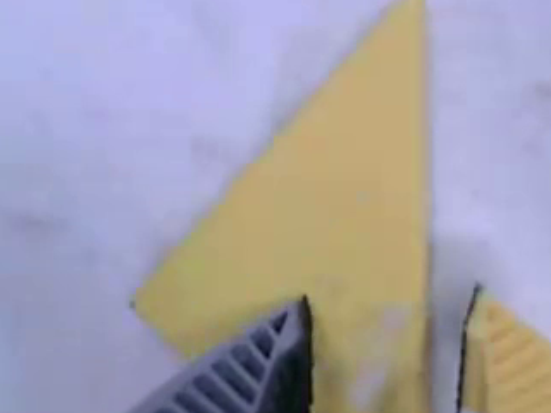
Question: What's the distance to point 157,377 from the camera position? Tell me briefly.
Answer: Maybe 5.5 in.

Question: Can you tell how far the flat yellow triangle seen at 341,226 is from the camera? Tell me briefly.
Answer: Maybe 4.8 in.

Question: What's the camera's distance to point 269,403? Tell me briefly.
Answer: 4.1 in.

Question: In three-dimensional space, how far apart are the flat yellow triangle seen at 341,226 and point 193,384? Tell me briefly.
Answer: Just about 1.3 in.

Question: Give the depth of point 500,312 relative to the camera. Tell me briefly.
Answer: I'd estimate 4.6 in.

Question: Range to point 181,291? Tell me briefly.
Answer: Close to 5.3 in.

